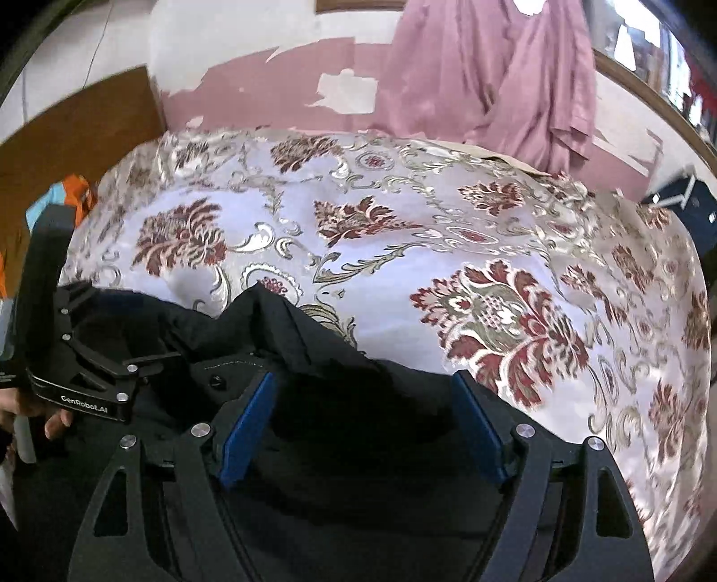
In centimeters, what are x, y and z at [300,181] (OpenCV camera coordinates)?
(-11.5, -23.4, 48.6)

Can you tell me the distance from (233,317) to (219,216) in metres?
0.26

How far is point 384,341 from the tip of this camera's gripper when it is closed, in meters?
0.12

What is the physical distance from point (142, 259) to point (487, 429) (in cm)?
43.0

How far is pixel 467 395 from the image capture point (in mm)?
95

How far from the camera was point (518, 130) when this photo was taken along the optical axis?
1.907ft

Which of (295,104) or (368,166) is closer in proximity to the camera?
(368,166)

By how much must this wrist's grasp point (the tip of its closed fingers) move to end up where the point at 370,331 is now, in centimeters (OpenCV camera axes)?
(0.8, -1.0, 13.1)

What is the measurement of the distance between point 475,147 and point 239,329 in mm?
802

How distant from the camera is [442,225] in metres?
0.43

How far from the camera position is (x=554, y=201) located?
50.1cm

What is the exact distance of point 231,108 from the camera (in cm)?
82.2

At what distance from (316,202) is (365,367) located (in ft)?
1.24

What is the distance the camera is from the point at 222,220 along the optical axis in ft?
1.17

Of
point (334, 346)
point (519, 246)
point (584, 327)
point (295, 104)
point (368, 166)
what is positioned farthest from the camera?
point (295, 104)

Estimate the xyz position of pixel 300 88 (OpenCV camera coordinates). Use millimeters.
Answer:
(-209, -750, 732)

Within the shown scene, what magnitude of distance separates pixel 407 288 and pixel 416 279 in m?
0.01

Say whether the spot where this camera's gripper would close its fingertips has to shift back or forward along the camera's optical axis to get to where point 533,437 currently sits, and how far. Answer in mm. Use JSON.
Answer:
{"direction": "back", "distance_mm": 64}

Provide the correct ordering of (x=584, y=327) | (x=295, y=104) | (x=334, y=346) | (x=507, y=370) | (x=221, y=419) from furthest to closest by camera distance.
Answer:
(x=295, y=104), (x=584, y=327), (x=507, y=370), (x=334, y=346), (x=221, y=419)

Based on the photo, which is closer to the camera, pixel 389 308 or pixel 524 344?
pixel 524 344

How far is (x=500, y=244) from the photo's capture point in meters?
0.35

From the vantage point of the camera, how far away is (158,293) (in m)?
0.28

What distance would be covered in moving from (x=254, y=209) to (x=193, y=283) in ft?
0.49

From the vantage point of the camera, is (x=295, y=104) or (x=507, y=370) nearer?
(x=507, y=370)

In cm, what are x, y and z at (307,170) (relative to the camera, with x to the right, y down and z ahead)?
(-11.1, -28.0, 52.8)

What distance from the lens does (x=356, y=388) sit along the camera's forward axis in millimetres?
149

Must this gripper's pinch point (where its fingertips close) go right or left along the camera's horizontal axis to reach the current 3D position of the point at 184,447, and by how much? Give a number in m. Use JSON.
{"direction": "left", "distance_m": 0.052}
